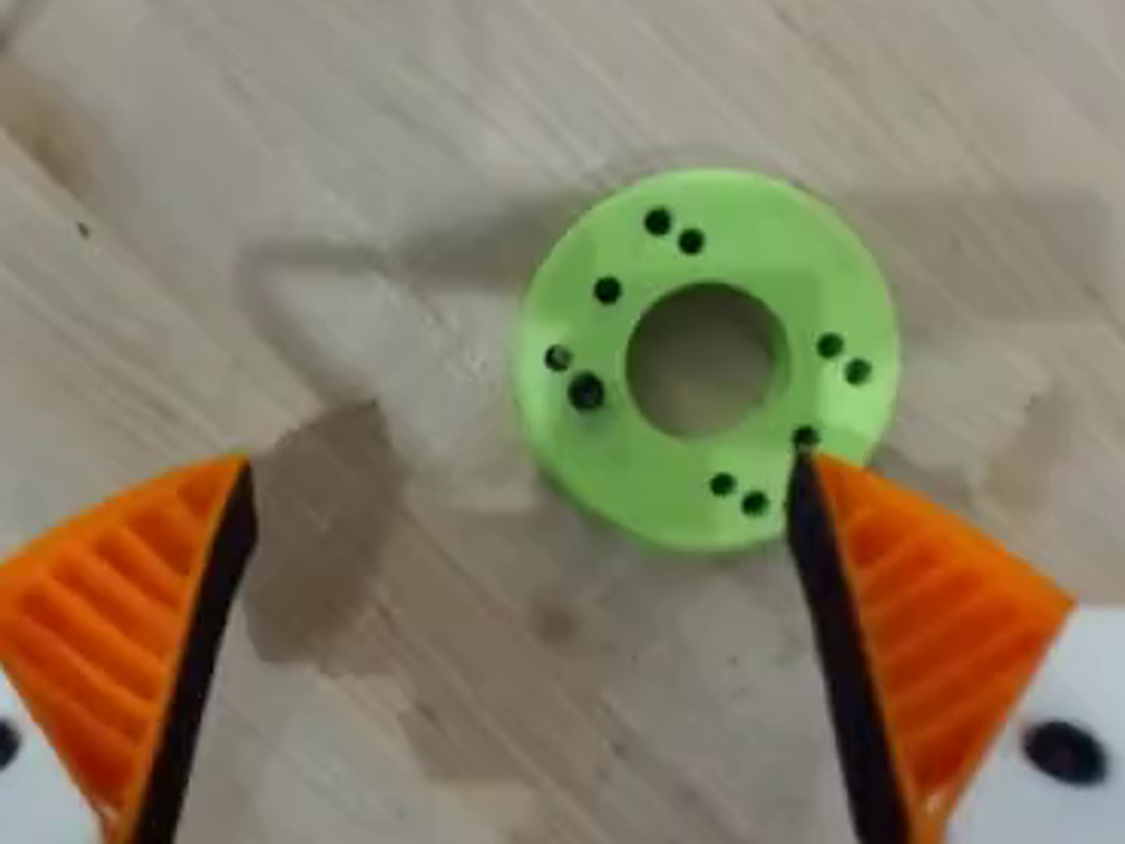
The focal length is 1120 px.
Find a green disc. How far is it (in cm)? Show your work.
Location: (733, 230)
Endpoints: (553, 480), (851, 233)
Size in the image = √((851 - 553)² + (480 - 233)²) = 387 px
Actual size ≈ 9.0 cm
Depth = focal length × actual size / size in the image = 1120 × 9.0 / 387 = 26.0 cm
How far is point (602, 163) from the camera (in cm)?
27.6
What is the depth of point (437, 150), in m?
0.276
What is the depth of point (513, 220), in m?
0.278
